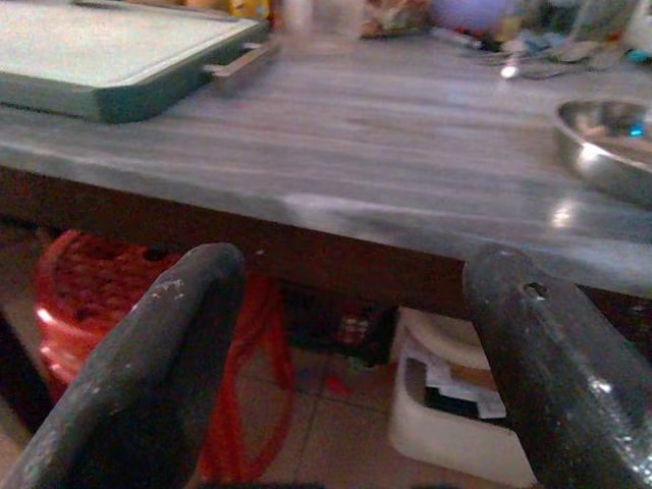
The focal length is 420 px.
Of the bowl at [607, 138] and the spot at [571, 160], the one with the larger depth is the bowl at [607, 138].
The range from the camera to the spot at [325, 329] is 882 mm.
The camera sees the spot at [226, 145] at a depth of 247 mm.
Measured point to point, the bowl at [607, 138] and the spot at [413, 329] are 494 mm apart.
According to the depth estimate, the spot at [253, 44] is 400 mm from the camera.
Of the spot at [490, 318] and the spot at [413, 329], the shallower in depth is the spot at [490, 318].
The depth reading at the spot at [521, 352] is 73 mm.
